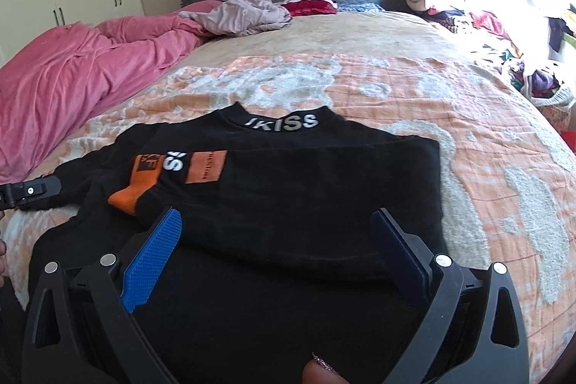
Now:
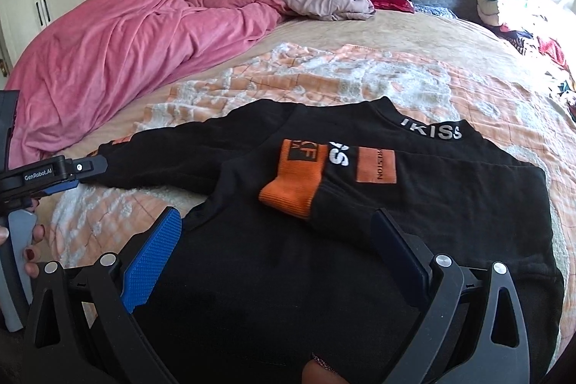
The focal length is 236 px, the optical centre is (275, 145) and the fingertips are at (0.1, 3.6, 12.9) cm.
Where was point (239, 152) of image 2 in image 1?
[110, 170]
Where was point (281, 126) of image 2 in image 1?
[143, 145]
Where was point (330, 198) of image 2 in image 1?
[152, 198]
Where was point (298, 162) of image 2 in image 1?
[143, 172]
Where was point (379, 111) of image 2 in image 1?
[227, 117]
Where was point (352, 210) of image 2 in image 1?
[161, 206]
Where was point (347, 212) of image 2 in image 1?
[158, 208]
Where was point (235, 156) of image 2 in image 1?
[105, 173]
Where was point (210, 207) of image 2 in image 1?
[79, 216]
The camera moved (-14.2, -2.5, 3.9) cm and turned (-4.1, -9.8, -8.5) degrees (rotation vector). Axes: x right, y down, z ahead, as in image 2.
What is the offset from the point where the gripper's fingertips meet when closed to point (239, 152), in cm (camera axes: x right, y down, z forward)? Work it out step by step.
Match in image 1: (110, 170)
Lens distortion: too large to triangulate
Depth by eye ≈ 26.9 cm
Right of the camera = (x − centre x) × depth / focal length = (239 − 275) × 26.9 / 236 = -4.1 cm
Down from the camera = (y − centre y) × depth / focal length = (152 − 145) × 26.9 / 236 = 0.8 cm
From the fingertips = (right, down, depth) − fingertips = (-4.1, 0.8, 26.9) − (0.1, 3.6, 12.9) = (-4.2, -2.8, 14.0) cm
Would closing now pinch that exact spot? no
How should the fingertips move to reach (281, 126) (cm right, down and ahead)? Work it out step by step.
Match in image 1: (143, 145)
Lens distortion: too large to triangulate
Depth by eye ≈ 29.6 cm
Right of the camera = (x − centre x) × depth / focal length = (281 − 275) × 29.6 / 236 = 0.8 cm
Down from the camera = (y − centre y) × depth / focal length = (126 − 145) × 29.6 / 236 = -2.4 cm
From the fingertips = (right, down, depth) − fingertips = (0.8, -2.4, 29.6) − (0.1, 3.6, 12.9) = (0.7, -6.0, 16.7) cm
Would closing now pinch that exact spot? no
